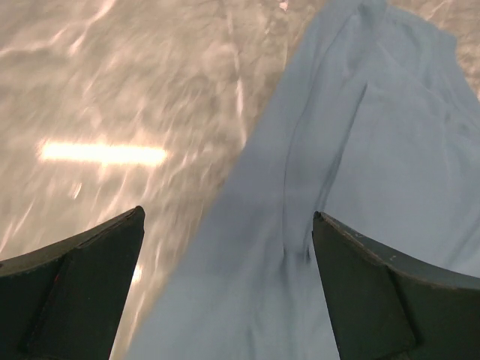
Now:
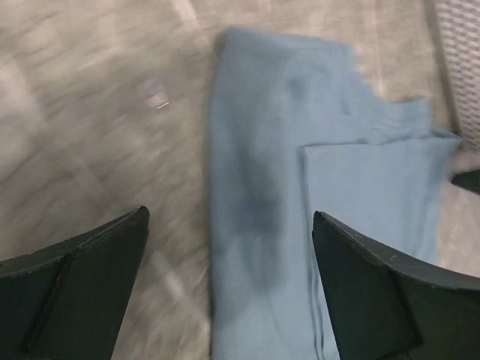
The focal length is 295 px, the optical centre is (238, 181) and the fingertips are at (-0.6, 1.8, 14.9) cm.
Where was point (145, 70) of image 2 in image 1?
out of view
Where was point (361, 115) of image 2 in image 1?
[442, 96]
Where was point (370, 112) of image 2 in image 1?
[459, 104]
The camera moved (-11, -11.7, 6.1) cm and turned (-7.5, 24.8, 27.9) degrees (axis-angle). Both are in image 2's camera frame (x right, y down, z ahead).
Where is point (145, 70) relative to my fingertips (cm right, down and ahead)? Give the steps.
In image 1: out of view, so can't triangulate
Depth by eye ~ 15.4 cm
Right of the camera = (x - centre x) * depth / focal length = (145 - 238) * 15.4 / 295 = -4.9 cm
Down from the camera = (y - centre y) * depth / focal length = (70 - 181) * 15.4 / 295 = -5.8 cm
Offset = (right, down, depth) - fingertips = (-4.9, -5.8, 15.4) - (-0.6, 1.8, 14.9) = (-4.3, -7.6, 0.5) cm
Would closing now pinch that exact spot? no
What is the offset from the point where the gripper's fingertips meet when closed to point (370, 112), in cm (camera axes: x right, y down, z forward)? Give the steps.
In image 1: (459, 104)
Lens distortion: small
With the camera's turn undone = (459, 104) rotated by (7.5, -24.8, -27.9) degrees = (252, 21)
Parallax in x = 252 - 370 = -118 px
Pixels from centre = 252 - 238 = 14 px
Depth = (focal length * move right - pixels from centre * move ahead) / parallax = (295 * (-11) - 14 * 6.1) / (-118) = (-3245 - 85.4) / (-118) = -3330.4 / (-118) = 28.2 cm
Right of the camera = (x - centre x) * depth / focal length = (370 - 238) * 28.2 / 295 = 12.6 cm
Down from the camera = (y - centre y) * depth / focal length = (112 - 181) * 28.2 / 295 = -6.6 cm
Offset = (right, down, depth) - fingertips = (12.6, -6.6, 28.2) - (-0.6, 1.8, 14.9) = (13.2, -8.4, 13.3) cm
Would closing now pinch that exact spot? no
